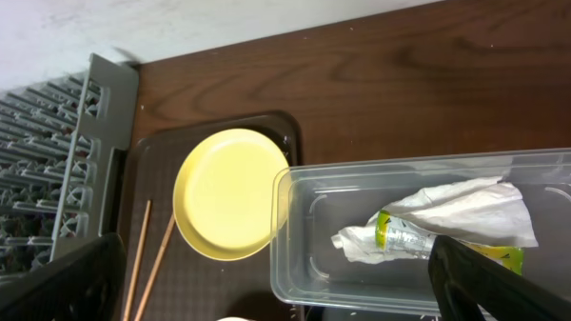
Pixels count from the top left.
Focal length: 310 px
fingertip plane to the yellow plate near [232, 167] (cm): 33.8
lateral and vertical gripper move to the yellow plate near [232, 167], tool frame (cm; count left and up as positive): 6.3, -14.7
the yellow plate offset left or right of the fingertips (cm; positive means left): 6.3
